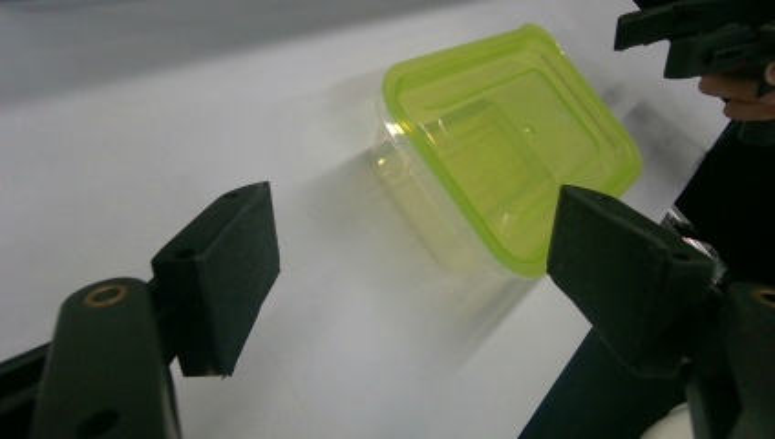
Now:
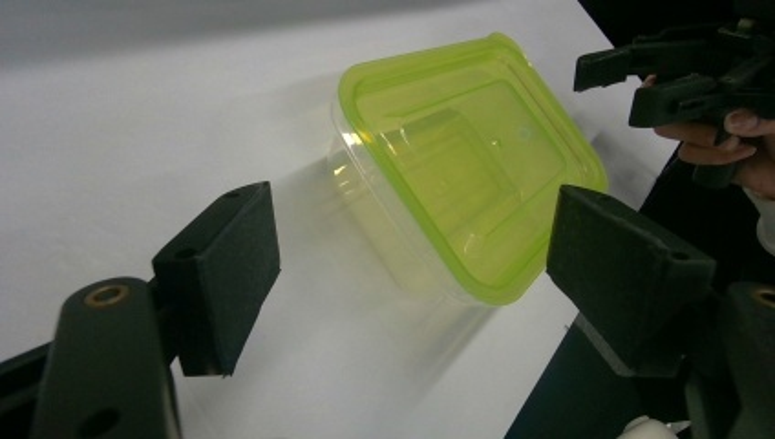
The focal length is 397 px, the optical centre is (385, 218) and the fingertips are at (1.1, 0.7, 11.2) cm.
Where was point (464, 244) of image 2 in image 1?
[500, 224]
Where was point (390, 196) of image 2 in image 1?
[431, 180]
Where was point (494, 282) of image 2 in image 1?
[530, 257]
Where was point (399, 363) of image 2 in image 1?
[440, 333]
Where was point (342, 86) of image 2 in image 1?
[386, 83]
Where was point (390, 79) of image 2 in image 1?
[429, 74]
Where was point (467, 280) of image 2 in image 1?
[504, 257]
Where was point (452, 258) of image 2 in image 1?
[490, 238]
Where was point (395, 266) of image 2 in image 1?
[436, 246]
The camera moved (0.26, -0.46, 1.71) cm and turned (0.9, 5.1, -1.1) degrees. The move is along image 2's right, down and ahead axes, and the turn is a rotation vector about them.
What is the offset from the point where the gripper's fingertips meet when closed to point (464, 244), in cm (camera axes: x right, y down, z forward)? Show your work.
Match in image 1: (500, 224)
Lens distortion: small, but the point shifts too little to triangulate reliably
Depth by eye ≈ 15.6 cm
Right of the camera = (x − centre x) × depth / focal length = (464 − 385) × 15.6 / 397 = 3.1 cm
Down from the camera = (y − centre y) × depth / focal length = (244 − 218) × 15.6 / 397 = 1.0 cm
From the fingertips = (right, down, depth) − fingertips = (3.1, 1.0, 15.6) − (1.1, 0.7, 11.2) = (2.0, 0.3, 4.4) cm
Between the fingers? no
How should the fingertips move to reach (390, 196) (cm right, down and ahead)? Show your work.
Match in image 1: (431, 180)
Lens distortion: small
Corrected for the turn = (431, 180) rotated by (-0.9, -5.1, 1.1) degrees = (396, 187)
Parallax in y = 187 − 196 = -9 px, too small to triangulate
Depth by eye ≈ 14.3 cm
Right of the camera = (x − centre x) × depth / focal length = (390 − 385) × 14.3 / 397 = 0.2 cm
Down from the camera = (y − centre y) × depth / focal length = (196 − 218) × 14.3 / 397 = -0.8 cm
From the fingertips = (right, down, depth) − fingertips = (0.2, -0.8, 14.3) − (1.1, 0.7, 11.2) = (-0.9, -1.5, 3.1) cm
Between the fingers? no
